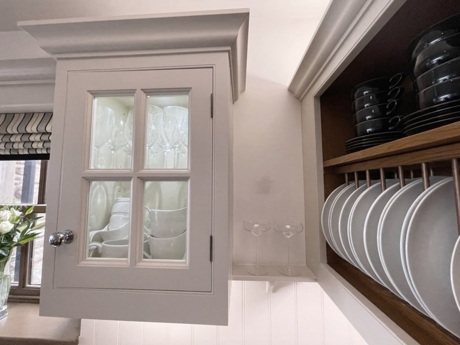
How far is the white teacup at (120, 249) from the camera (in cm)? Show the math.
Edges: (88, 248), (149, 248)
True span ≈ 18.6 cm
Apparent span = 149 − 88 = 61 px
Focal length ≈ 210 px
Distance from the camera = focal length × true span ÷ apparent span = 210 × 18.6 ÷ 61 = 64.0 cm
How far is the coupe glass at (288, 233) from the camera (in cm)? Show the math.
Edges: (288, 221), (288, 276)
True span ≈ 23.0 cm
Apparent span = 276 − 221 = 55 px
Distance from the camera = focal length × true span ÷ apparent span = 210 × 23.0 ÷ 55 = 87.8 cm
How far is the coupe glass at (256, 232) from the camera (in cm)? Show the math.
Edges: (257, 221), (255, 275)
True span ≈ 23.4 cm
Apparent span = √((257 − 255)² + (275 − 221)²) = 54 px
Distance from the camera = focal length × true span ÷ apparent span = 210 × 23.4 ÷ 54 = 91.0 cm
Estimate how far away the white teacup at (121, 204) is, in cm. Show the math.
Edges: (112, 206), (130, 206)
True span ≈ 5.6 cm
Apparent span = 130 − 112 = 18 px
Distance from the camera = focal length × true span ÷ apparent span = 210 × 5.6 ÷ 18 = 65.3 cm
